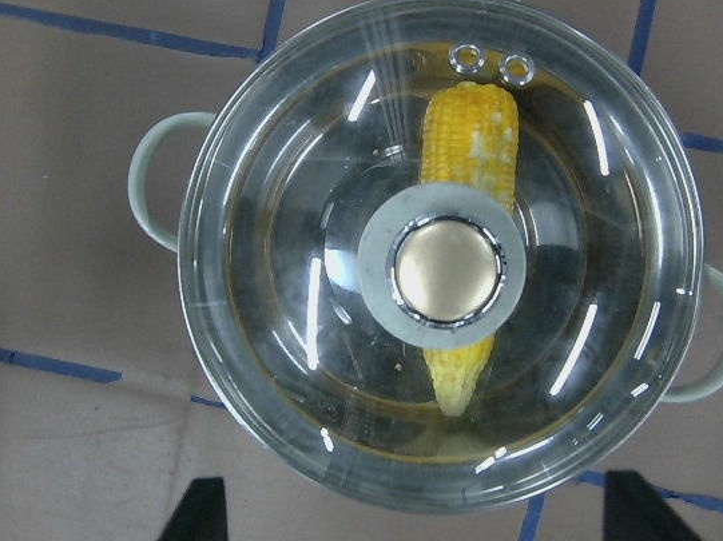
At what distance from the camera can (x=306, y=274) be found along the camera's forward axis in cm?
37.9

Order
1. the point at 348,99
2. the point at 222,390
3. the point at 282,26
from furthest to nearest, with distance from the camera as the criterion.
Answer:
1. the point at 282,26
2. the point at 348,99
3. the point at 222,390

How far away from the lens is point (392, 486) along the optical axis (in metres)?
0.299

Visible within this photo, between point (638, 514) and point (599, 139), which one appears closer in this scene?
point (638, 514)

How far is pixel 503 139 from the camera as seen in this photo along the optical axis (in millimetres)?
323

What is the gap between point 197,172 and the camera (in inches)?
11.40

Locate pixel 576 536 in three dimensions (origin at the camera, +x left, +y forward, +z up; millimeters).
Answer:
(-147, 426, -182)

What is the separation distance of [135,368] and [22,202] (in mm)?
139

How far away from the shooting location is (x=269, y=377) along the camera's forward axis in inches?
12.14

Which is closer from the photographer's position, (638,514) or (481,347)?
(638,514)

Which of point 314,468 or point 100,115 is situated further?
point 100,115

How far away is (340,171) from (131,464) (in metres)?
0.254

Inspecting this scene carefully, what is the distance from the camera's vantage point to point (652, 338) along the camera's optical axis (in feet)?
0.954

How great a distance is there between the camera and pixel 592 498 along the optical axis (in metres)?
0.424

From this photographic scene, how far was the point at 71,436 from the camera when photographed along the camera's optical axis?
44.0 cm

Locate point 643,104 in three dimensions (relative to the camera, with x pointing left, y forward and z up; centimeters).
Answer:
(-12.8, 28.0, 7.5)

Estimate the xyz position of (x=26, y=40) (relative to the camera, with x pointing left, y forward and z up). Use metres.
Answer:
(0.230, 0.424, 0.158)

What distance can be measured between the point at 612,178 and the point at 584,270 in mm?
63

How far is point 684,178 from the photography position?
0.280m

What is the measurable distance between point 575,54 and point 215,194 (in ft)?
0.585

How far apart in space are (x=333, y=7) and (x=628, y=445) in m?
0.356

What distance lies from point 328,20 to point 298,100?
0.040 metres

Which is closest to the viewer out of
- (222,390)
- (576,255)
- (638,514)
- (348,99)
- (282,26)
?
(638,514)
